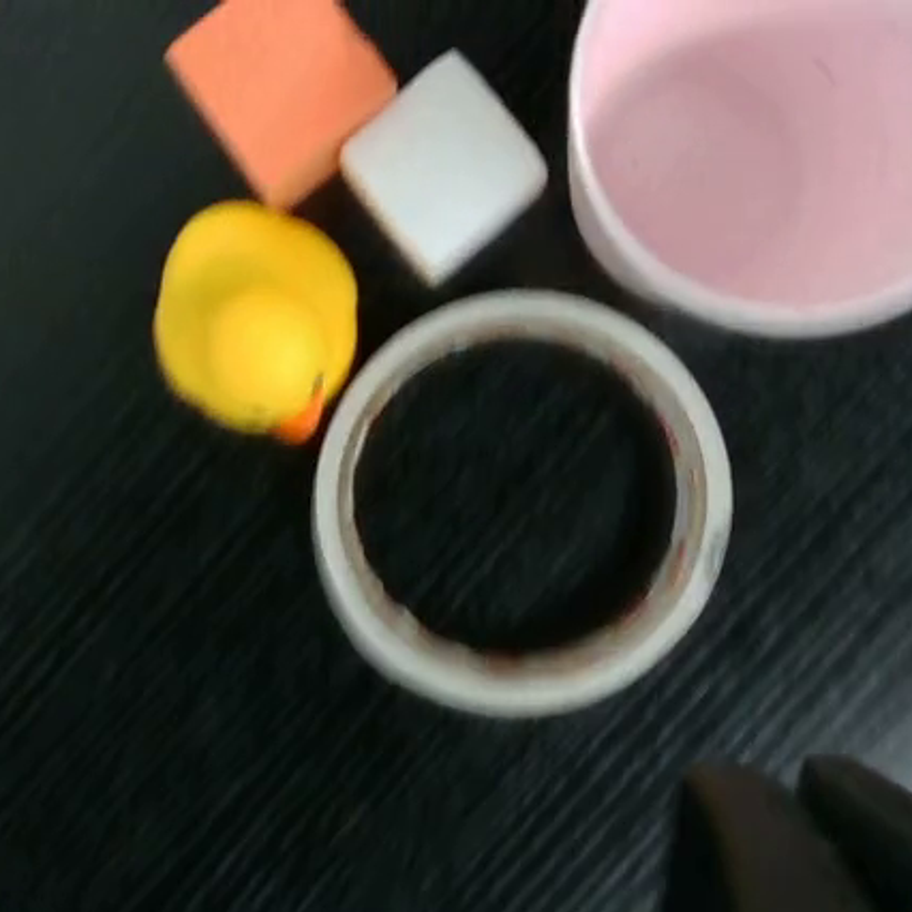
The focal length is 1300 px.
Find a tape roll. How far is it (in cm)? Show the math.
Position in the image: (564, 679)
Edges: (522, 292), (522, 716)
Size in pixels = 716 - 292 = 424 px
Real size ≈ 10.0 cm
Distance from the camera = focal length * real size / size in pixels = 1300 * 10.0 / 424 = 30.7 cm
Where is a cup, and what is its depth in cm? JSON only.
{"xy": [767, 148], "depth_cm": 31.4}
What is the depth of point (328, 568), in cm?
30.8
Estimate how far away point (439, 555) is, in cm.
31.9
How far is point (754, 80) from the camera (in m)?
0.315
